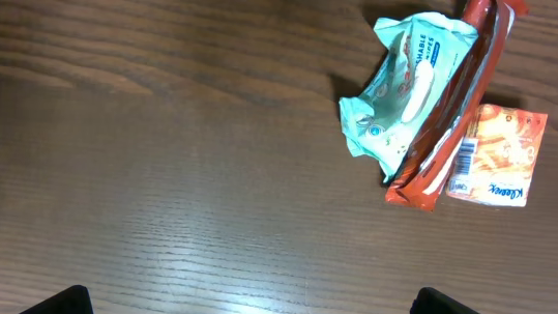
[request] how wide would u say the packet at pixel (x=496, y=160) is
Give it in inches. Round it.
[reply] 2
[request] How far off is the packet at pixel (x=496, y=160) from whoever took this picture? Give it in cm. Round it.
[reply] 25
